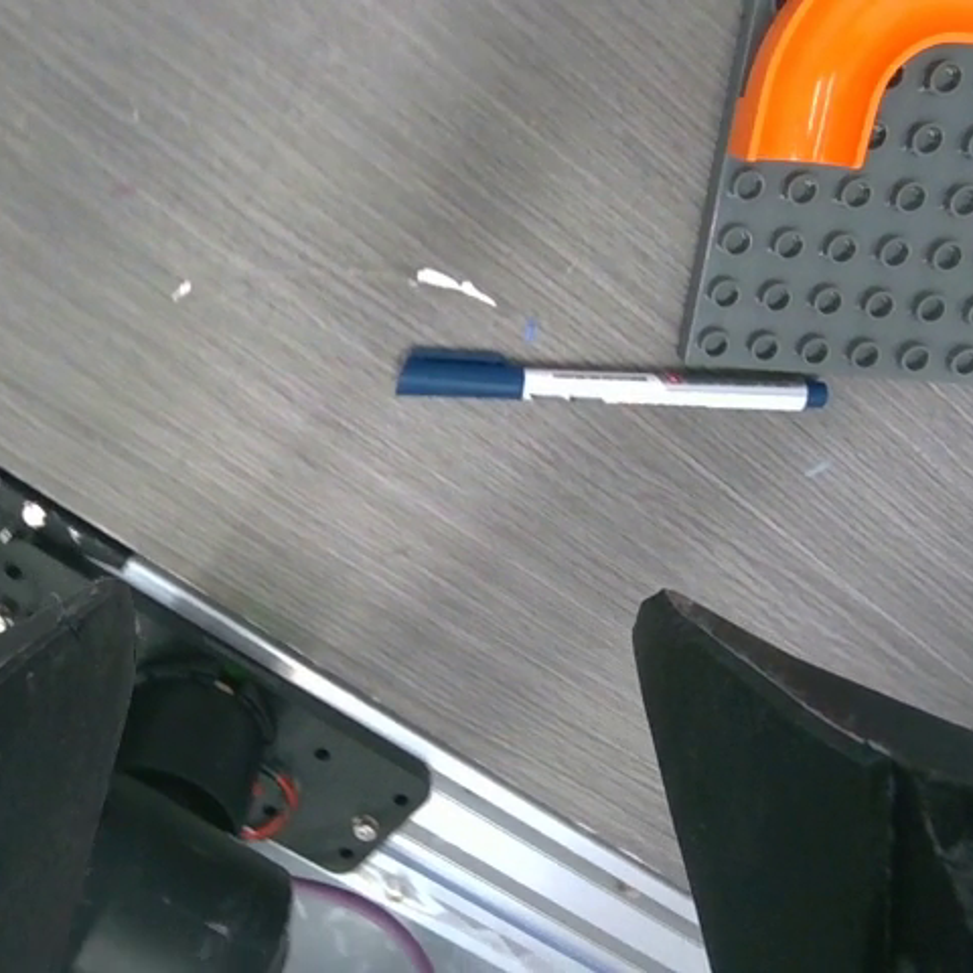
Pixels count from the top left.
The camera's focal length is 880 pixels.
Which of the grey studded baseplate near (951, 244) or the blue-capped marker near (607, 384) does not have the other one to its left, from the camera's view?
the blue-capped marker

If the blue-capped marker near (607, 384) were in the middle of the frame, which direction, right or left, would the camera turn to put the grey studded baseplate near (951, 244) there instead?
right

